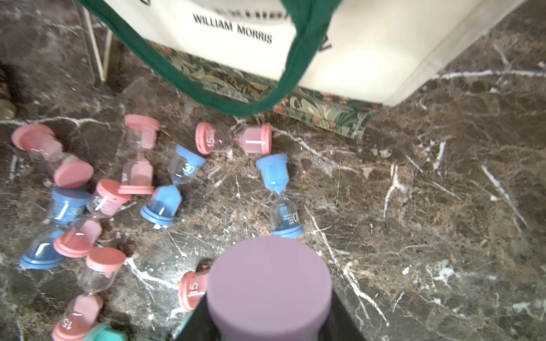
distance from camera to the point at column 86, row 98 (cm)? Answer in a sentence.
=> Measured from the camera, the point at column 86, row 98 is 32.1 centimetres away.
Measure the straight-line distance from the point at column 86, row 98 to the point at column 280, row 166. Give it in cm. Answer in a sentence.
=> A straight line from the point at column 86, row 98 to the point at column 280, row 166 would be 34.5 centimetres long.
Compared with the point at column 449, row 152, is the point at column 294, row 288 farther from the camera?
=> No
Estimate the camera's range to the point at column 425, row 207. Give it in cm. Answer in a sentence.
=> Seen from the camera, the point at column 425, row 207 lies at a depth of 26.9 centimetres.
